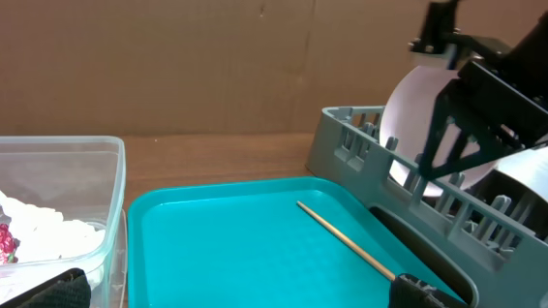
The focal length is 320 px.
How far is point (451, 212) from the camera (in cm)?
33.2
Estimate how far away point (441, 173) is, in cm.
26.8
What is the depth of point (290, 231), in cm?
38.3
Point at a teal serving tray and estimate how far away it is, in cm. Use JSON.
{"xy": [247, 280], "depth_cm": 31.0}
